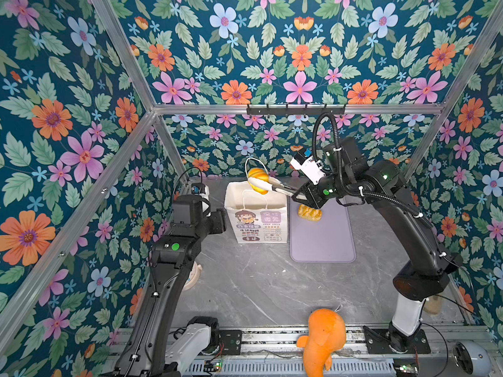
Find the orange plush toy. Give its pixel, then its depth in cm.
(327, 329), 69.9 cm
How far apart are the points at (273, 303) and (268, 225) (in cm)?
28.6
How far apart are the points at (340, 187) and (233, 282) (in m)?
0.60
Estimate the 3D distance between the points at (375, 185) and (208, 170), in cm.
99.2
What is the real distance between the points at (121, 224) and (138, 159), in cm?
26.4
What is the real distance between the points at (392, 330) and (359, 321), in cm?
14.8
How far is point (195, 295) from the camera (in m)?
0.86
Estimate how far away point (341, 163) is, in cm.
49.2
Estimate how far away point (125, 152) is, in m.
0.78
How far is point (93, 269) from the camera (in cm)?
69.9
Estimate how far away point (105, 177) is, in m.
0.70
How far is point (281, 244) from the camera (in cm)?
98.4
